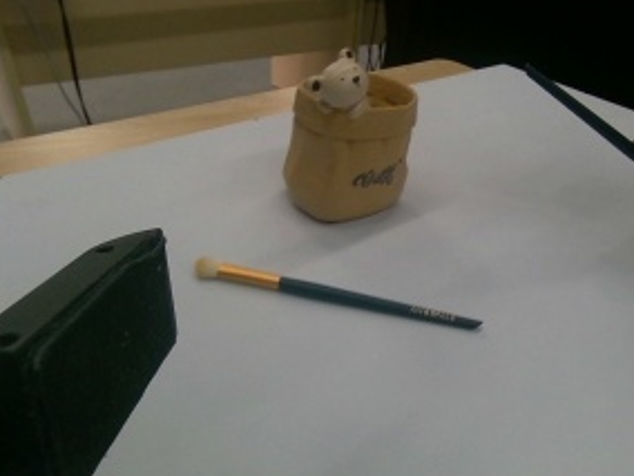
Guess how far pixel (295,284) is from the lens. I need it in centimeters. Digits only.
26.2

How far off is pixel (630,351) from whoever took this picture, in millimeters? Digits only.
241

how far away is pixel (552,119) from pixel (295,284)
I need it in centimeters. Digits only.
38.1

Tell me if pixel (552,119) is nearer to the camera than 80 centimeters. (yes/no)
yes

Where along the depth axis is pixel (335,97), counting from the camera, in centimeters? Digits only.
26.6

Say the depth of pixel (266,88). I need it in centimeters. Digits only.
243.9

